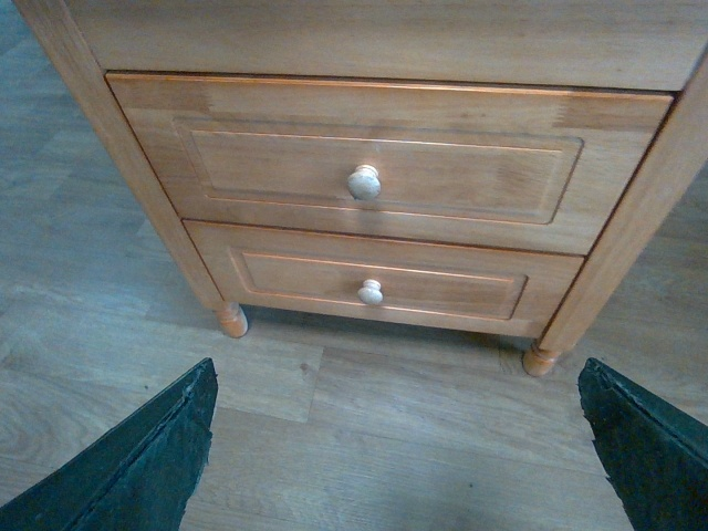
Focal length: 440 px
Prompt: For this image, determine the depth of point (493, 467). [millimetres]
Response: 499 millimetres

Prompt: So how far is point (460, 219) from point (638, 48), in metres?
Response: 0.158 metres

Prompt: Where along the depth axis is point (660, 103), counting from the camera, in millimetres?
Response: 250 millimetres

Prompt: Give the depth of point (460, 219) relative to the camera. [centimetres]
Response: 35.2 centimetres

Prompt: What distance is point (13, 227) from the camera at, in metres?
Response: 0.784 metres

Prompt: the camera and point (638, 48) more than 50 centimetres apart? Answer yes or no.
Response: no

